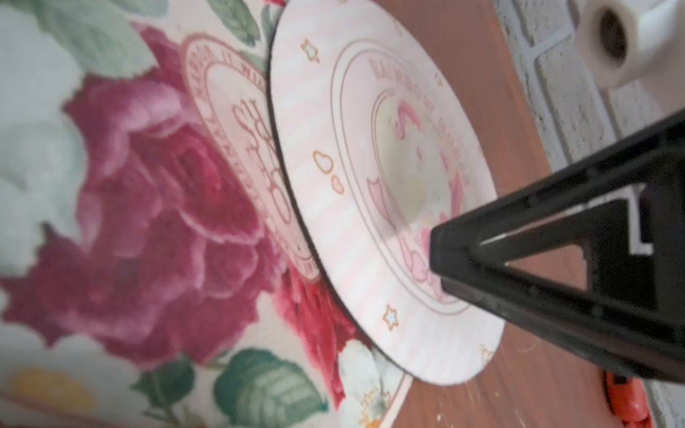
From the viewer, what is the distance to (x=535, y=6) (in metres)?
0.45

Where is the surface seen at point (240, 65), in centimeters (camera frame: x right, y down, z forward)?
(-3.2, -4.2, 11.7)

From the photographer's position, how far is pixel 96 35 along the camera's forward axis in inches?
2.98

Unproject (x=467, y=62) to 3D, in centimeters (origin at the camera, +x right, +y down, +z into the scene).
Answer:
(9.4, -10.5, 28.8)

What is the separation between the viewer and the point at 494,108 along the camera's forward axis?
0.983 ft

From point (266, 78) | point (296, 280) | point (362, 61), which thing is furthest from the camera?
point (362, 61)

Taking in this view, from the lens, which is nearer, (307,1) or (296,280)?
(296,280)

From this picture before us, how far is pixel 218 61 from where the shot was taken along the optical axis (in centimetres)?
10.9

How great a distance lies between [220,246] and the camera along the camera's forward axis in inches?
3.12

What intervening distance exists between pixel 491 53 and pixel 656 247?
28.6 centimetres

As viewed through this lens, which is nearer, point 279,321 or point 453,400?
point 279,321

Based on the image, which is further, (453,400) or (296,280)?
(453,400)

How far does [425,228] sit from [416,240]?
12 millimetres

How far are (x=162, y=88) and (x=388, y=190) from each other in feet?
0.31

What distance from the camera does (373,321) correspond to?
0.402 feet

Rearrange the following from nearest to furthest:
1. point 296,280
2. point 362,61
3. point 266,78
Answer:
point 296,280 < point 266,78 < point 362,61

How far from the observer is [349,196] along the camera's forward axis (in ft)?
0.44

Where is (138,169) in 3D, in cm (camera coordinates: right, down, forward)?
(-4.1, -0.8, 7.1)

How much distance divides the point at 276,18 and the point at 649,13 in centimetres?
12.7

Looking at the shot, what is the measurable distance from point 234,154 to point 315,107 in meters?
0.05

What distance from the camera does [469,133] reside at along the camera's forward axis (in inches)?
9.60

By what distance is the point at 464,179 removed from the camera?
21.5cm
